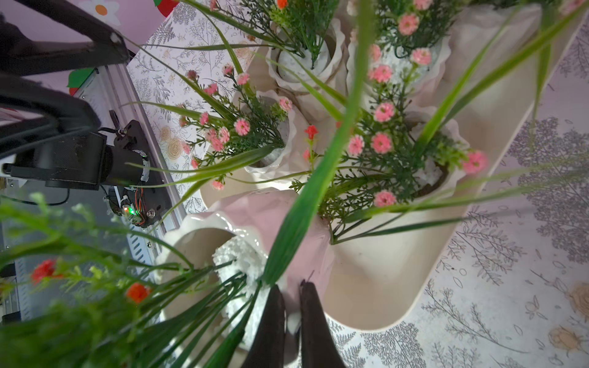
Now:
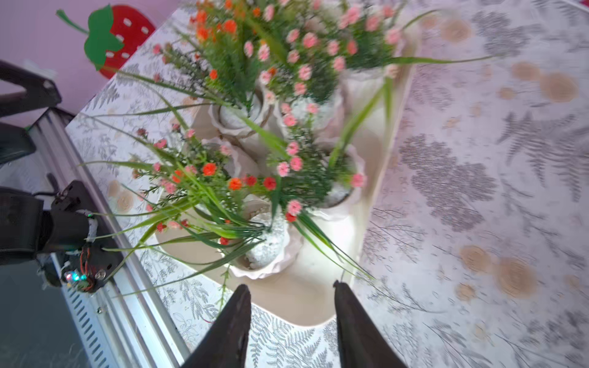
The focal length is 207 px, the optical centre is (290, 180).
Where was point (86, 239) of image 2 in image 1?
[141, 179]
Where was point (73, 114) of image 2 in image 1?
[133, 52]
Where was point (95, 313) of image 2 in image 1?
[146, 246]
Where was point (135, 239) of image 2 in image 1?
[182, 191]
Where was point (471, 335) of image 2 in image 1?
out of view
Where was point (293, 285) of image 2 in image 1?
[334, 270]
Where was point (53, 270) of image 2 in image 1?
[115, 200]
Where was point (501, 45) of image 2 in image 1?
out of view
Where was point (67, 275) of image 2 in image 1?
[125, 208]
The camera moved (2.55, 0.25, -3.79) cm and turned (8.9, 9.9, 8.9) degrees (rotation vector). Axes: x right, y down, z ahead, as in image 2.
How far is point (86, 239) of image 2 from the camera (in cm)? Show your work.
Match in image 1: (141, 179)
Lens distortion: small
Corrected for the turn = (141, 179) rotated by (-8.9, -9.9, -8.9) degrees = (79, 245)
Disparity in x = 79 - 86 = -7 px, too small to triangulate
Depth by eye: about 34.3 cm
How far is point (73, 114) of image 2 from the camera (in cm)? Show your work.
Match in image 1: (133, 52)
Lens distortion: small, but non-square pixels can throw off triangulation
Depth by eye: about 49.2 cm
